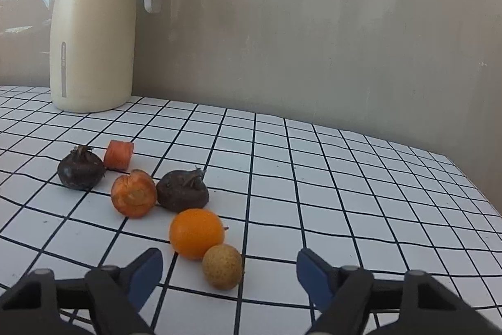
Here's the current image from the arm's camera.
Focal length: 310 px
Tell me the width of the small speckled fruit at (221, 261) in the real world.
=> 2.5 cm
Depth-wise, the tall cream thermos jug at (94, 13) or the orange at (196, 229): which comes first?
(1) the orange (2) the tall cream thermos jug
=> (1)
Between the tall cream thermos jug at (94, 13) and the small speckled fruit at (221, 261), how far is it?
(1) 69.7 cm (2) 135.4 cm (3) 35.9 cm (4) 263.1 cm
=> (3)
